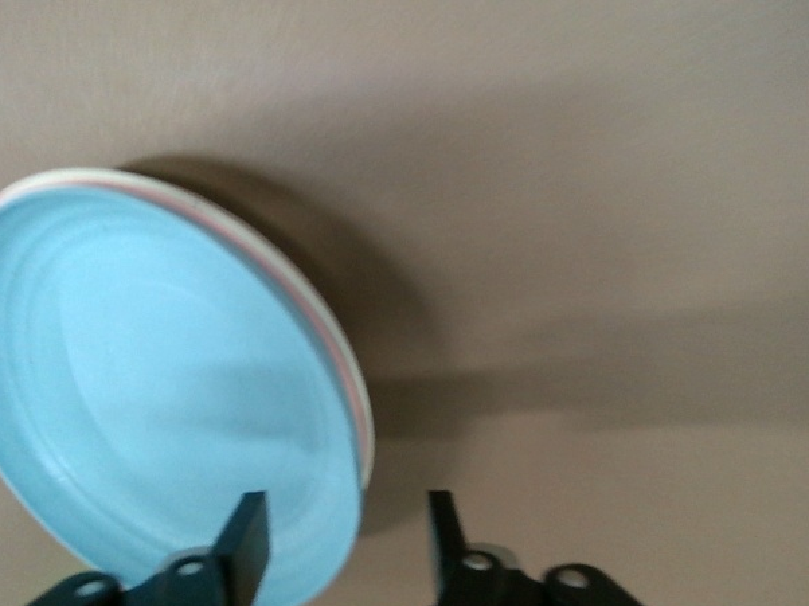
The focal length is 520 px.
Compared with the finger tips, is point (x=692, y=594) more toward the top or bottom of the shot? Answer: bottom
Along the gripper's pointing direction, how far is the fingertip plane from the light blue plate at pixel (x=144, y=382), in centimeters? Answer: roughly 5.9 centimeters
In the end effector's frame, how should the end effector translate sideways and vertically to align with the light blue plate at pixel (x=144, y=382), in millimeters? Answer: left by 89 millimeters, then up by 29 millimeters
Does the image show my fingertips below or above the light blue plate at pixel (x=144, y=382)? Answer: below
